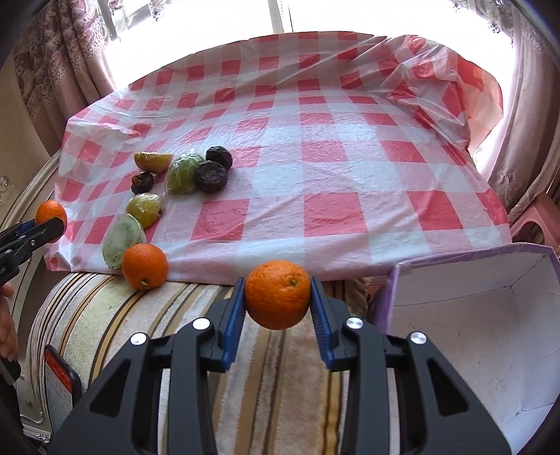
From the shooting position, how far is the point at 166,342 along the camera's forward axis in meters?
0.069

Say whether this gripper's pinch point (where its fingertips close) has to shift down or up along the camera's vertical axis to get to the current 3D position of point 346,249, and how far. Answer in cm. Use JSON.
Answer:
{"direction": "up", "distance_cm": 2.1}

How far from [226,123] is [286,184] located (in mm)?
248

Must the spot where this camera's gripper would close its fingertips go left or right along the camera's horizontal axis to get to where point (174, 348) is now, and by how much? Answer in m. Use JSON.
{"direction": "left", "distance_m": 0.037}

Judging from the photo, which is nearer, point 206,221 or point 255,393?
point 255,393

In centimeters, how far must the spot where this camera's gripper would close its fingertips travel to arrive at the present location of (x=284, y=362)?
5.0

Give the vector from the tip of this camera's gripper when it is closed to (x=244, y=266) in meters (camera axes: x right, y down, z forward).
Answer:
(-0.030, -0.006, 0.048)

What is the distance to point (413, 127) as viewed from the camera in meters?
0.291

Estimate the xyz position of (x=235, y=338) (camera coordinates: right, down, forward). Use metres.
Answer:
(-0.018, 0.045, 0.080)

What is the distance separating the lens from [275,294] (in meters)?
0.100

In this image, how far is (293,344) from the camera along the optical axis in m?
0.132

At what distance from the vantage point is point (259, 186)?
0.239 metres

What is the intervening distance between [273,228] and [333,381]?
0.139 meters

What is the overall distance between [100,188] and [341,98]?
0.562m

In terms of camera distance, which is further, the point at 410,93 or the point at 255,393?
the point at 410,93

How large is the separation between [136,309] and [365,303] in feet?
0.667

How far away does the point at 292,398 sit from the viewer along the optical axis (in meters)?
0.103

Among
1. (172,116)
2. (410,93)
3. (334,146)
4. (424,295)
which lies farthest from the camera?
(172,116)

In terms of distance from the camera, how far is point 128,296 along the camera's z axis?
156mm

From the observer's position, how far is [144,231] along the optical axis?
22.8 cm

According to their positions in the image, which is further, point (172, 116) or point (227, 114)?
point (172, 116)

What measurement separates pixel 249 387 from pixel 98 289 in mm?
185

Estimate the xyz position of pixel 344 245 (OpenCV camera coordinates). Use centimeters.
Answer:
(5.5, 1.3, 17.5)

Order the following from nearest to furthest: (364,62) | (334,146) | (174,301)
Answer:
(174,301) → (334,146) → (364,62)

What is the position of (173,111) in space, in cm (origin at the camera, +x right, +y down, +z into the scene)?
(-29.6, -33.4, 48.7)

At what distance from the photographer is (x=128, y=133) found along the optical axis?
0.434m

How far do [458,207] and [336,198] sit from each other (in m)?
0.146
